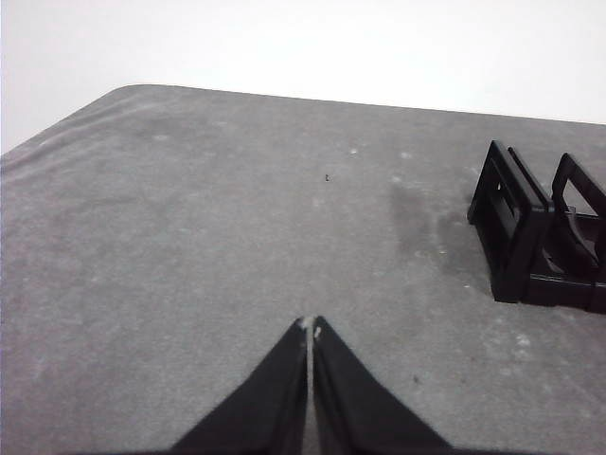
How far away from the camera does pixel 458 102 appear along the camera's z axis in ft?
2.29

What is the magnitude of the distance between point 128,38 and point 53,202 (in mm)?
413

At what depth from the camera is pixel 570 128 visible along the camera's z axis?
26.21 inches

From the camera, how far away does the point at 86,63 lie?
0.72 metres

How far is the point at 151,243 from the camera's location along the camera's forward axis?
352mm

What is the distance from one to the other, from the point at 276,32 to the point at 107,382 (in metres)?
0.58

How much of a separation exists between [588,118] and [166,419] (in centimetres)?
75.1

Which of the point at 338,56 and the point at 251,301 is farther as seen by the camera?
the point at 338,56

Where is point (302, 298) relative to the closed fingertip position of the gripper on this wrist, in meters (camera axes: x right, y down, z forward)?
(-0.007, 0.020, 0.184)

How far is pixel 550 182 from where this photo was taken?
0.50 metres

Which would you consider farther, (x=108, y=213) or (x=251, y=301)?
(x=108, y=213)

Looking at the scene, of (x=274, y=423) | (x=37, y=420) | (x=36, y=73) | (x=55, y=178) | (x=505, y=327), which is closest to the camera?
(x=274, y=423)

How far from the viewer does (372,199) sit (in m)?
0.44

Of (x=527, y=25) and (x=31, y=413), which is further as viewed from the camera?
(x=527, y=25)

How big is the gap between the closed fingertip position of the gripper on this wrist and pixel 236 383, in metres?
0.14

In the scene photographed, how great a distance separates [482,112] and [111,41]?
611 mm

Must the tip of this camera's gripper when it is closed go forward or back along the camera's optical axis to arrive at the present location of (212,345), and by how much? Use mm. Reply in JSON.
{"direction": "forward", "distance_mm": 143}

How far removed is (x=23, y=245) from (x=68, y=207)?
61mm

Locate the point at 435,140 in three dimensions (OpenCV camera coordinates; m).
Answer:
(0.170, -0.119, 0.588)

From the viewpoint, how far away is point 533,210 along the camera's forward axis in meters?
0.28

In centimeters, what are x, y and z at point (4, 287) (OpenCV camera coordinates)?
(-21.2, 4.1, 29.9)

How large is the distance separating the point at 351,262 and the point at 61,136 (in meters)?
0.40

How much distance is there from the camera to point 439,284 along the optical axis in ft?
1.08

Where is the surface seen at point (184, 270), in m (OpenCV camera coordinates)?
(-0.095, 0.032, 0.325)

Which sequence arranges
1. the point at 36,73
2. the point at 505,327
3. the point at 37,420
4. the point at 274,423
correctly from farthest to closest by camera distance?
1. the point at 36,73
2. the point at 505,327
3. the point at 37,420
4. the point at 274,423

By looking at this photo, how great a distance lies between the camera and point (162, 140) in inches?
20.89

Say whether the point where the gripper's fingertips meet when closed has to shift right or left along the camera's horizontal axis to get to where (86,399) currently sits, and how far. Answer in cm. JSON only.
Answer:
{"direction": "left", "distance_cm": 12.1}
